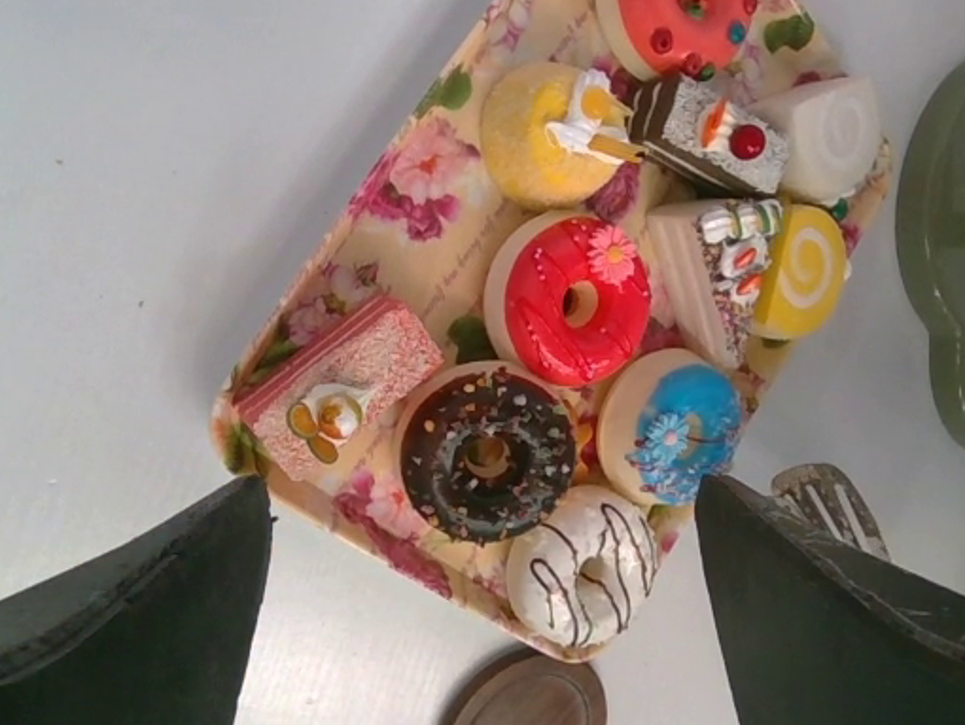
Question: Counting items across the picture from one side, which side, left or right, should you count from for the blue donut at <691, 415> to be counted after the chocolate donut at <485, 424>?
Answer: Left

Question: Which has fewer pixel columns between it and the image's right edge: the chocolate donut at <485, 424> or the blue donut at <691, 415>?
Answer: The blue donut

